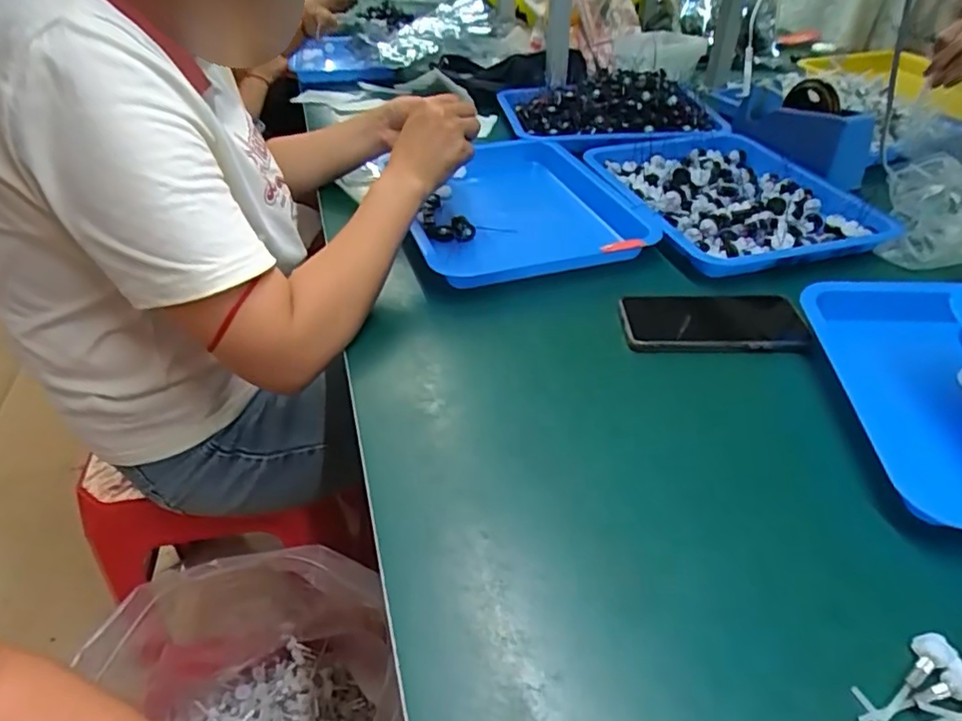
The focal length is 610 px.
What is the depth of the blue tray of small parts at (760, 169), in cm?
77.0
